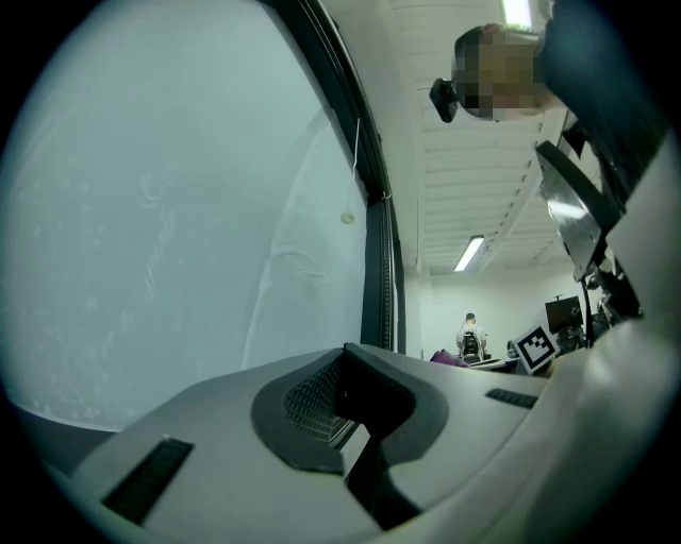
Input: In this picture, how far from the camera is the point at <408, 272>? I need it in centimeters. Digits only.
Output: 287.7
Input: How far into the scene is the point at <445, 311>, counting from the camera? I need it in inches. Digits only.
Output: 102.9
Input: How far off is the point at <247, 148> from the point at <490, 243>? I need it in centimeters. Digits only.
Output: 357.0
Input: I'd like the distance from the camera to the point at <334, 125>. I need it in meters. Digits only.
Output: 0.379
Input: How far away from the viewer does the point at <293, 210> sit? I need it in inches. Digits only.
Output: 8.4
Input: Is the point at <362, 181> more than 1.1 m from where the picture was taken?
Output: no
